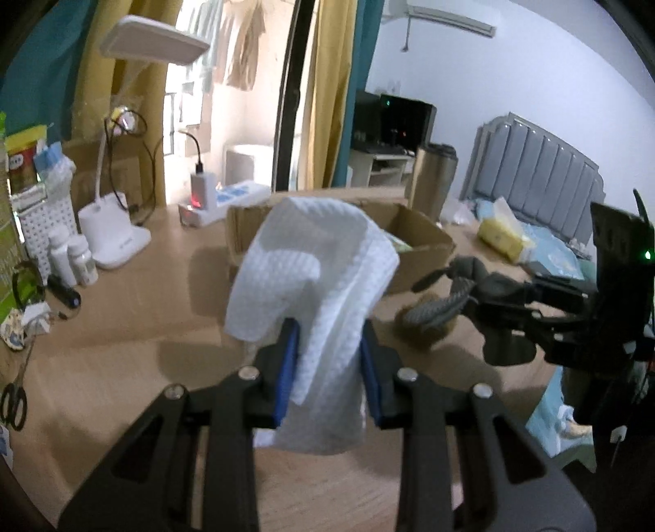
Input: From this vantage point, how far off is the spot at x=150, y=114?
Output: 0.354 metres
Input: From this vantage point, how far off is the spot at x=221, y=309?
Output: 0.239 metres
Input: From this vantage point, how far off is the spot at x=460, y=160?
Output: 1.819 metres
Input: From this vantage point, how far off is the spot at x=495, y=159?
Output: 1.636 metres
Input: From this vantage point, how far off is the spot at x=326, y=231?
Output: 0.113 metres
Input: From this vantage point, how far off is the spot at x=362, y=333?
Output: 0.105 metres
